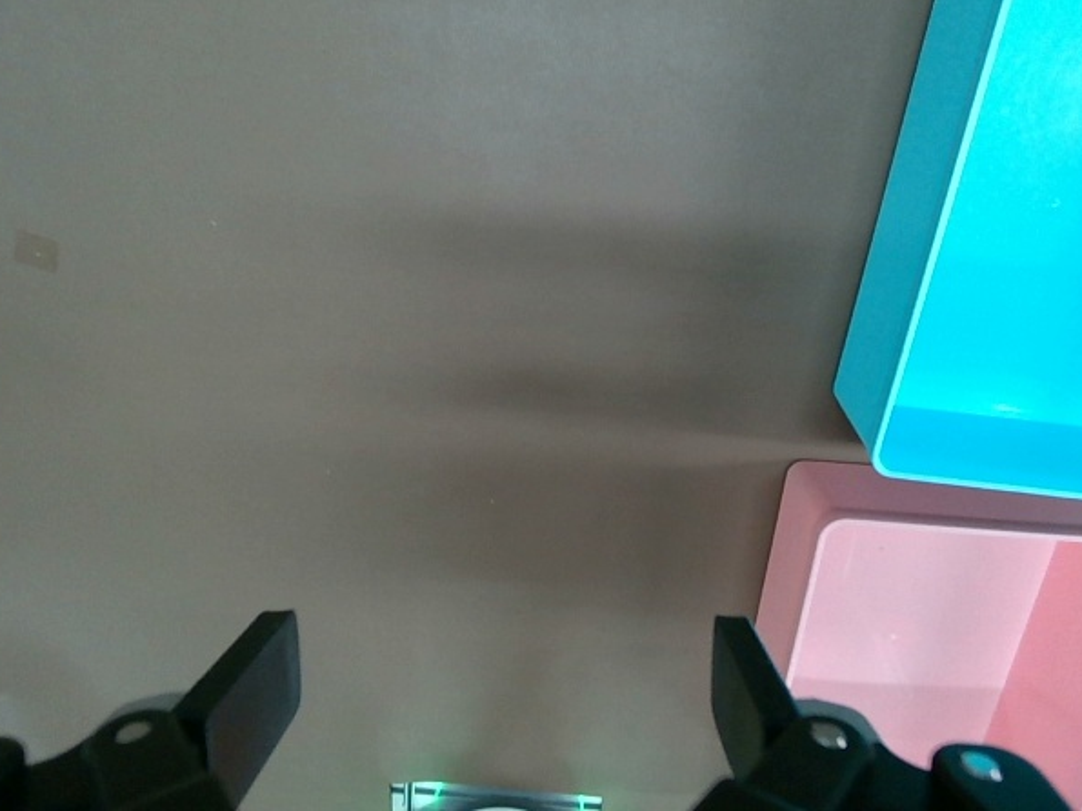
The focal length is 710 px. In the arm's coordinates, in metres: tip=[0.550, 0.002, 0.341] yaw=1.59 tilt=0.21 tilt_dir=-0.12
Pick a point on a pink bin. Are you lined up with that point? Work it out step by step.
Pink bin: at (791, 613)
Spot straight below the gripper: (551, 308)
Error right in the picture: about 0.161 m
Error up in the picture: about -0.195 m
Picture right, in the arm's axes = (cos(yaw), sin(yaw)) = (cos(1.59), sin(1.59)) = (-0.019, 1.000)
Picture up, in the arm's axes = (-sin(yaw), cos(yaw)) = (-1.000, -0.019)
Move = error right * picture right + error up * picture up = 0.161 * (-0.019, 1.000) + (-0.195) * (-1.000, -0.019) = (0.192, 0.165) m
Goal = tip + move = (0.550, 0.002) + (0.192, 0.165) = (0.742, 0.167) m
Length of the move = sqrt(0.192^2 + 0.165^2) = 0.253 m
Lined up (within 0.02 m)? 0.253 >= 0.02, so no
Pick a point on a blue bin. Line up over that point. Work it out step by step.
Blue bin: at (919, 248)
Spot straight below the gripper: (551, 308)
Error right in the picture: about 0.208 m
Error up in the picture: about 0.051 m
Picture right, in the arm's axes = (cos(yaw), sin(yaw)) = (cos(1.59), sin(1.59)) = (-0.019, 1.000)
Picture up, in the arm's axes = (-sin(yaw), cos(yaw)) = (-1.000, -0.019)
Move = error right * picture right + error up * picture up = 0.208 * (-0.019, 1.000) + 0.051 * (-1.000, -0.019) = (-0.055, 0.207) m
Goal = tip + move = (0.550, 0.002) + (-0.055, 0.207) = (0.495, 0.209) m
Length of the move = sqrt((-0.055)^2 + 0.207^2) = 0.214 m
Lined up before moving (within 0.02 m)? 0.214 >= 0.02, so no
